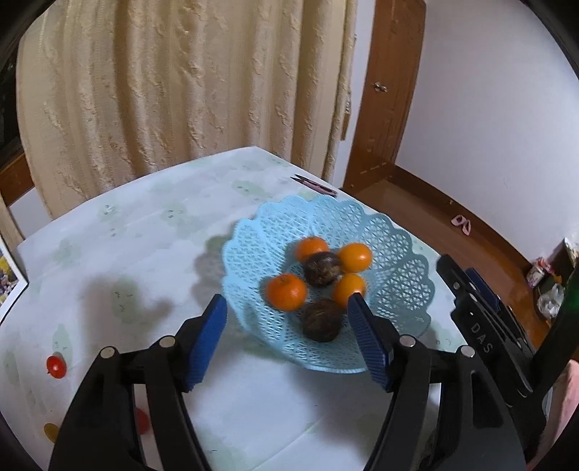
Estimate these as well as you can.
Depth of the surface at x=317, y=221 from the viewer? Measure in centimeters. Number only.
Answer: 28.6
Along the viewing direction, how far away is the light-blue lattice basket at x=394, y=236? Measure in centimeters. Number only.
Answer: 25.1
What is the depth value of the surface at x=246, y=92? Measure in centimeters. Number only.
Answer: 61.1
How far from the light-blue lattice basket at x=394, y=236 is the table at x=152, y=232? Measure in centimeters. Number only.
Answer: 33.1
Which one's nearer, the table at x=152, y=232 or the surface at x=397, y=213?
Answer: table at x=152, y=232
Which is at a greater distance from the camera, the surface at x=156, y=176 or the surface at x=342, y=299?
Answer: surface at x=156, y=176
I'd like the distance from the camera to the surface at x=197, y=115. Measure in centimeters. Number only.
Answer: 50.7
